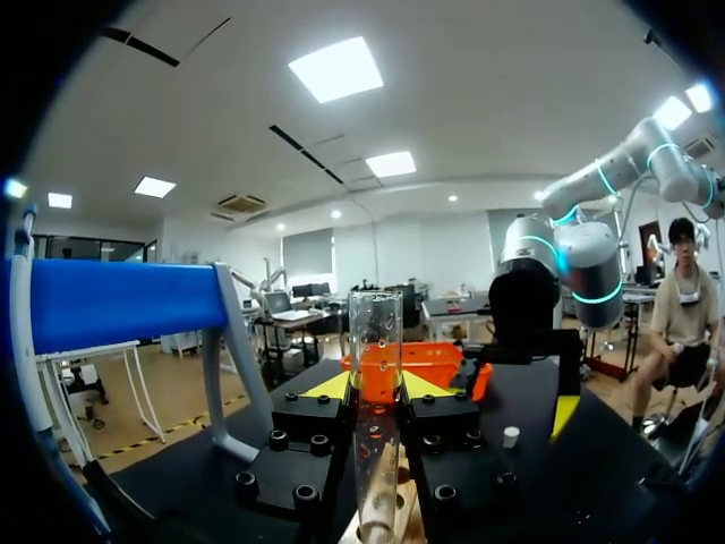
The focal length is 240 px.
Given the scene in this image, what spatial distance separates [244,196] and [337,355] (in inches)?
115.56

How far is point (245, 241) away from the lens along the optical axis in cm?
501.8

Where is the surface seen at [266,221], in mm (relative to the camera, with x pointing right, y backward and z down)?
(-2232, -4505, -1294)

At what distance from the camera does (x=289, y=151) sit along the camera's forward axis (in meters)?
2.385

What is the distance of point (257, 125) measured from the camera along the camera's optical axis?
1.774m

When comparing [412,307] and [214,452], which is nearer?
[214,452]

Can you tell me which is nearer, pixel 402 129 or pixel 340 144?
pixel 402 129

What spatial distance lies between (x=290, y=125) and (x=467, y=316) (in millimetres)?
2382

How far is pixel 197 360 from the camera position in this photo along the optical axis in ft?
9.147

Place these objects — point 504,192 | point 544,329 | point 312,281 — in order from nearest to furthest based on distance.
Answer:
point 544,329 → point 504,192 → point 312,281

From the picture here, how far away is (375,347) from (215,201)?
4380 mm

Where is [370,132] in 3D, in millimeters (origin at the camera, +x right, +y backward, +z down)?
(-43, -2226, -1641)

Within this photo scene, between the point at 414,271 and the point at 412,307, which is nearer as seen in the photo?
the point at 412,307

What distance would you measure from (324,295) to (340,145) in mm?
3807

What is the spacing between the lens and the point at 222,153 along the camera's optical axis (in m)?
2.060

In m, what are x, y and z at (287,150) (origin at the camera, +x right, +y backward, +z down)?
(-1.020, -2.354, -1.559)

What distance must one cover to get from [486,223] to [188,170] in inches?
217.13

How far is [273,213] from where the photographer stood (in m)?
4.278

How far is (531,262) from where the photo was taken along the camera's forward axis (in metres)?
0.198

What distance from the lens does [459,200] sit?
424.0 cm

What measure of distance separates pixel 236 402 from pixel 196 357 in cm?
200.6

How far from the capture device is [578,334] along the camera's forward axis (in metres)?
0.168

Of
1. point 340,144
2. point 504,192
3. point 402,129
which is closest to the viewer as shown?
point 402,129
